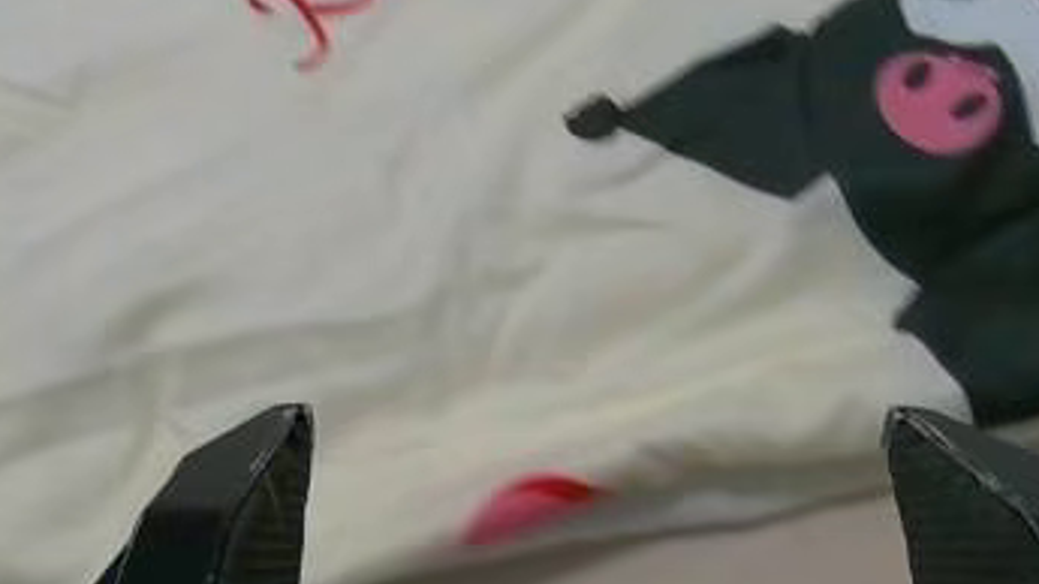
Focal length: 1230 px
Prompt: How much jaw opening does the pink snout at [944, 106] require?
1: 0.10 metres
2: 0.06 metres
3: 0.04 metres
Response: 3

